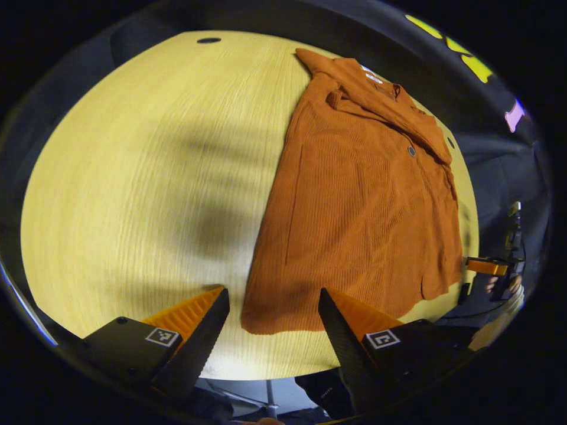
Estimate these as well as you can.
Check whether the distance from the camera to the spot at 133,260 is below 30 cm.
yes
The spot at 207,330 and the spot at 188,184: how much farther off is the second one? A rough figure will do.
~7 cm
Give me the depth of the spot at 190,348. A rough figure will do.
~6 cm
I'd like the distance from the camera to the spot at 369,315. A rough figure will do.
~9 cm
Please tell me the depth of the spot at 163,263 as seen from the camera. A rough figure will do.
~14 cm
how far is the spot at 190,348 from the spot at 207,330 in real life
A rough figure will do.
~3 cm
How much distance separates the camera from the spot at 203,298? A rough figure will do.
~12 cm
